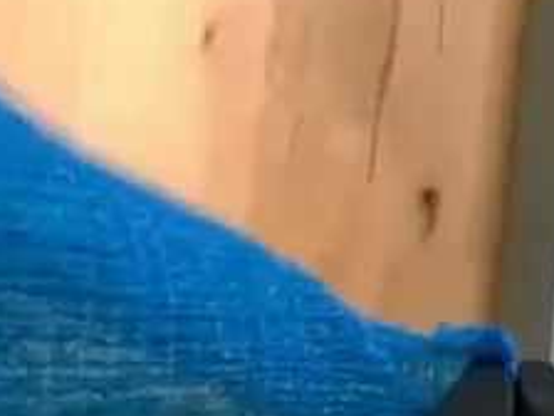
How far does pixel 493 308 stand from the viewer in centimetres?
31.5

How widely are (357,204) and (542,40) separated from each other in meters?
0.09

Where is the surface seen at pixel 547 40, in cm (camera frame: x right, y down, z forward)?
(9.9, -6.1, 28.3)

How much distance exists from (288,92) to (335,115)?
0.02 meters

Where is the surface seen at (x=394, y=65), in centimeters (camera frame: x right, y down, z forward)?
(4.6, -5.4, 30.8)

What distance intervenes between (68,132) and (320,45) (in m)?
0.09

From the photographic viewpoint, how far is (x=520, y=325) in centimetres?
27.3

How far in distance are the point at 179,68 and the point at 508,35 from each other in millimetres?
129

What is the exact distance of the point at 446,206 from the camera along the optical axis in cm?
31.3

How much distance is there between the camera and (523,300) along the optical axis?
27.7 cm

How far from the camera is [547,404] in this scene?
0.276 ft

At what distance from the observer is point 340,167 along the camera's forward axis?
12.02 inches

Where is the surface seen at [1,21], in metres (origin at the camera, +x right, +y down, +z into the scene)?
(-0.087, -0.060, 0.287)

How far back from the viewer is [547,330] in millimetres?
243

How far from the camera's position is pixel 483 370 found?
0.10m

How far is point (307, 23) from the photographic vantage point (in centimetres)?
30.3

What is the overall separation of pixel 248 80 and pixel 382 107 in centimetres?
5.1
